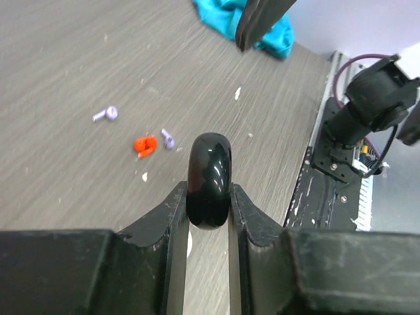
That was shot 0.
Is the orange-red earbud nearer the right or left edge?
left
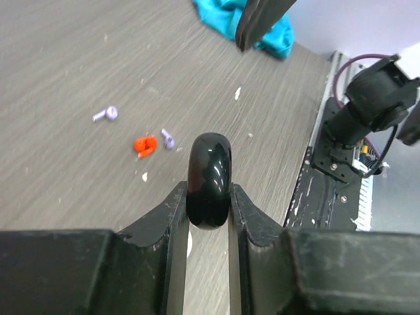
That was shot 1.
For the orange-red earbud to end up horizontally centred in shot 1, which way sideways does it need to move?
right
